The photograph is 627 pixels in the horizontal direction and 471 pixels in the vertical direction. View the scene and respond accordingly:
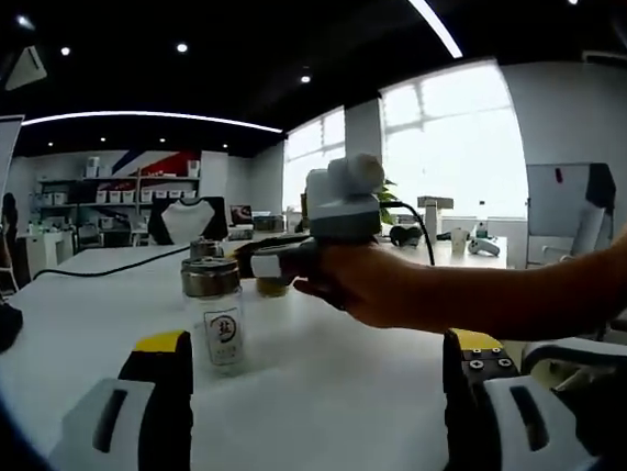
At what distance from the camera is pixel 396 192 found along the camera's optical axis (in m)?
2.617

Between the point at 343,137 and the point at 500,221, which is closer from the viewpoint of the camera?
the point at 500,221

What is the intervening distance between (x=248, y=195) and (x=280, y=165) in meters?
1.328

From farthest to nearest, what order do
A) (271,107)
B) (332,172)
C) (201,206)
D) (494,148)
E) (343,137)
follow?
(271,107) > (343,137) > (494,148) > (201,206) > (332,172)

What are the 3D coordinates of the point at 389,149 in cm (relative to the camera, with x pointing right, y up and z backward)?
(94.6, 107.4, -264.6)

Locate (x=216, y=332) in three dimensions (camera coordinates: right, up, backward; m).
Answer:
(-0.066, -0.066, -0.138)

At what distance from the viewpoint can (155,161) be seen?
3.990m

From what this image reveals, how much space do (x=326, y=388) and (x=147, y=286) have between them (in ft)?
1.214

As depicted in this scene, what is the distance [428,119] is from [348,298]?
273.4 centimetres

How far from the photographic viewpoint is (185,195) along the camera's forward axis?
14.345 ft

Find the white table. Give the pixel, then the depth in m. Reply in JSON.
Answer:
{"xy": [345, 382], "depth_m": 0.142}

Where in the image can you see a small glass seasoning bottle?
(215, 313)

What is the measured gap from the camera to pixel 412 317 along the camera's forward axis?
162 millimetres

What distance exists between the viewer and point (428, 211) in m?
1.072

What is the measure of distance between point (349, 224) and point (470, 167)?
2.403 m

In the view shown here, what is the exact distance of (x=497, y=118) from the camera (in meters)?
1.527

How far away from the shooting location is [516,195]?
1.518 metres

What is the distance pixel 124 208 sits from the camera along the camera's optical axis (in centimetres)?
352.2

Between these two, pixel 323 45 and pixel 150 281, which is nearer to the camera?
pixel 150 281
